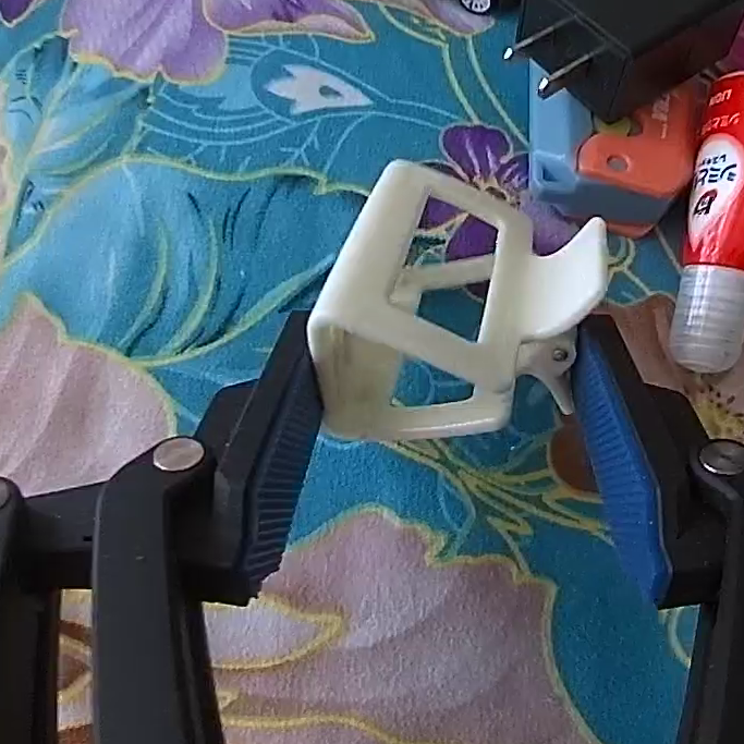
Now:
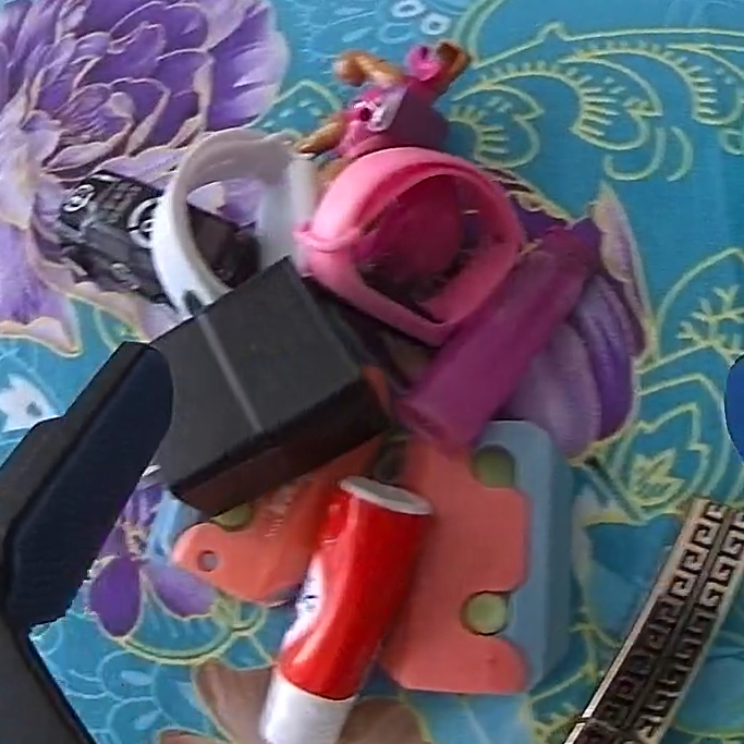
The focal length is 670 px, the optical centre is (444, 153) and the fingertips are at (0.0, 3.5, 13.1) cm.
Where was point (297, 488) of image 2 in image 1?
[668, 101]
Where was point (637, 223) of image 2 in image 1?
out of view
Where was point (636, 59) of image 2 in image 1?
out of view
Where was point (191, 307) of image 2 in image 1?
out of view
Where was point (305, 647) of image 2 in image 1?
[730, 220]
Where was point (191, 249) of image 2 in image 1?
out of view
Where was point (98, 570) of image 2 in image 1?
[453, 229]
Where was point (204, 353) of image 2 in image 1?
out of view
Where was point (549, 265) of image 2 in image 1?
out of view
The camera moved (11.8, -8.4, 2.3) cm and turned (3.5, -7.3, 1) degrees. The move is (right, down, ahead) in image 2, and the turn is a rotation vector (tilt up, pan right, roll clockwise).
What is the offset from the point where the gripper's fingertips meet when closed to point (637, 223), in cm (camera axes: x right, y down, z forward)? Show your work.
Match in image 1: out of view, so can't triangulate
Estimated depth ≈ 20.8 cm
Right of the camera ≈ 6.2 cm
Down from the camera ≈ 2.3 cm
Offset = (right, down, depth) - fingertips = (6.2, 2.3, 20.8) - (0.0, 3.5, 13.1) = (6.2, -1.2, 7.7) cm
Would closing now pinch that exact spot? no
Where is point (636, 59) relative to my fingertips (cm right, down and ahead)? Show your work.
Match in image 1: out of view, so can't triangulate
Estimated depth ≈ 24.6 cm
Right of the camera ≈ 7.3 cm
Down from the camera ≈ -3.6 cm
Offset = (right, down, depth) - fingertips = (7.3, -3.6, 24.6) - (0.0, 3.5, 13.1) = (7.3, -7.1, 11.5) cm
Would closing now pinch that exact spot? no
